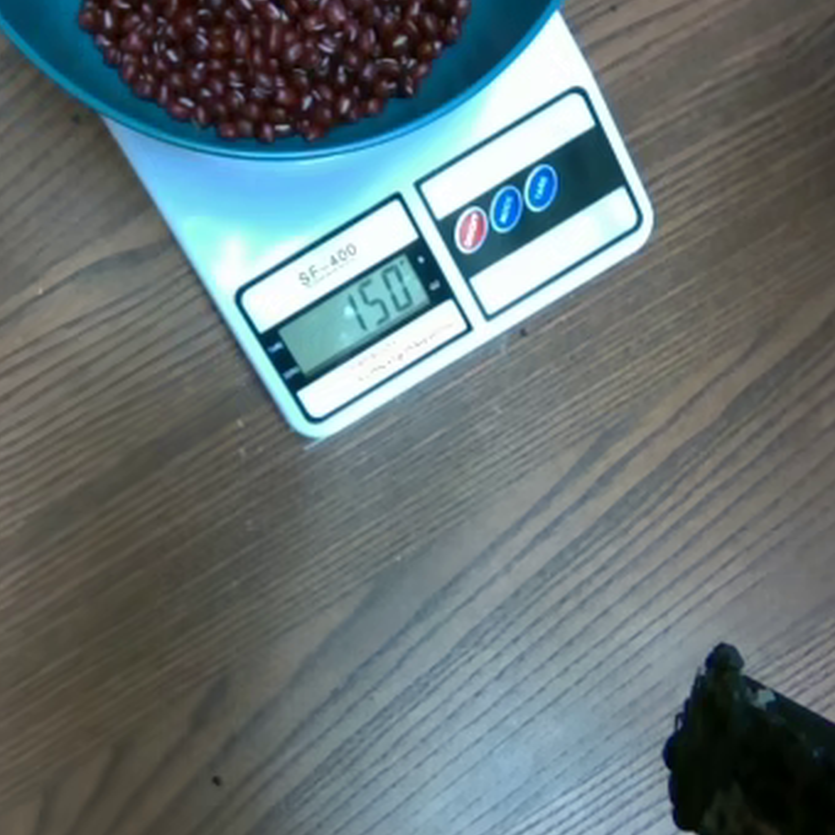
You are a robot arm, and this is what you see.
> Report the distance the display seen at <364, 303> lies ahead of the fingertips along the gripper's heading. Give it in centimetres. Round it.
20 centimetres
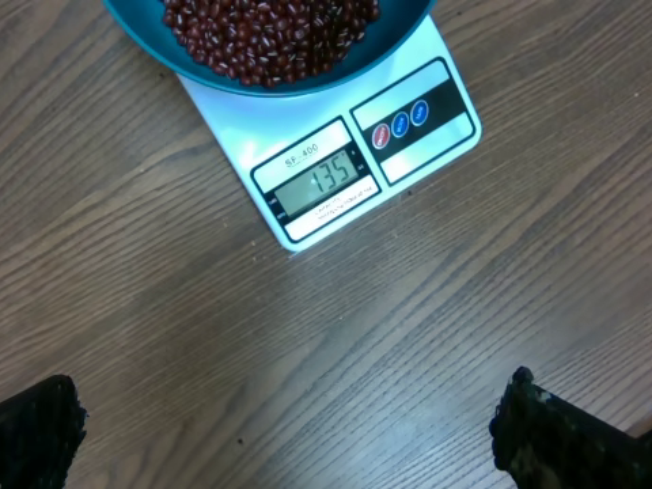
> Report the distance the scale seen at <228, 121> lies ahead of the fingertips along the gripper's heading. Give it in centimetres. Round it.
21 centimetres
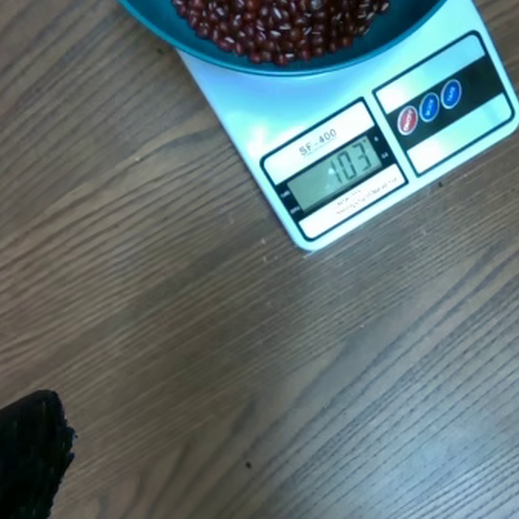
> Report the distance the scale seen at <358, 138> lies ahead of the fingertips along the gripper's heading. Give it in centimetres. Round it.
21 centimetres
